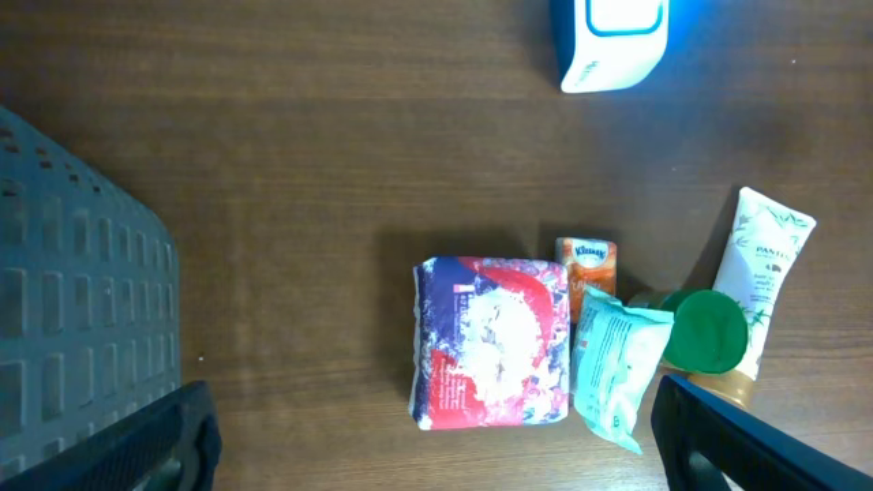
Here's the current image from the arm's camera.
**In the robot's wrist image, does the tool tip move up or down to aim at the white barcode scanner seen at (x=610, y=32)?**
For pointing at the white barcode scanner seen at (x=610, y=32), the required shift in the wrist image is up.

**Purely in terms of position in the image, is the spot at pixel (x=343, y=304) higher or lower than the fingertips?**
In the image, the spot at pixel (x=343, y=304) appears higher than the fingertips.

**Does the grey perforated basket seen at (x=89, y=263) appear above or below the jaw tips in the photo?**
The grey perforated basket seen at (x=89, y=263) appears above the jaw tips in the photo.

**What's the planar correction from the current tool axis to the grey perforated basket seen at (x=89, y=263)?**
The in-plane displacement from the gripper axis to the grey perforated basket seen at (x=89, y=263) amounts to 19.3cm to the left and 4.4cm down.

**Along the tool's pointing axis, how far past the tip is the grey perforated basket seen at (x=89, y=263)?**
The forward distance from the fingertips along the approach axis to the grey perforated basket seen at (x=89, y=263) is 14.3cm.

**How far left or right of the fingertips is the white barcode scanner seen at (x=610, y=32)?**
The TCP must translate sideways to align with the white barcode scanner seen at (x=610, y=32), by 15.1cm to the right.

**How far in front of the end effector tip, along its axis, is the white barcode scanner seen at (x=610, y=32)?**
Along where the gripper points, the separation between its tips and the white barcode scanner seen at (x=610, y=32) is 36.1cm.

